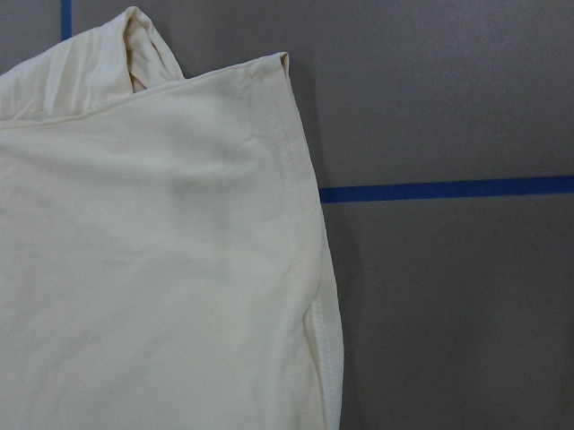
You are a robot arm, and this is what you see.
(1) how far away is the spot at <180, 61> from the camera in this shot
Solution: 30.6 centimeters
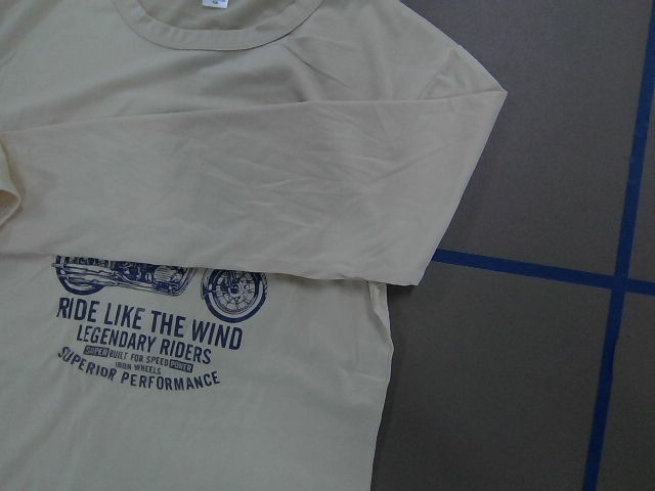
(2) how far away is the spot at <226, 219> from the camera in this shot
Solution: 37.5 centimeters
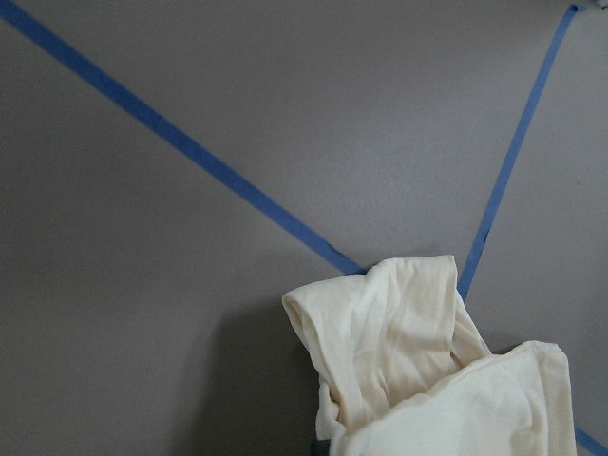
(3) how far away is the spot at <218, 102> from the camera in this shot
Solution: 26.1 centimeters
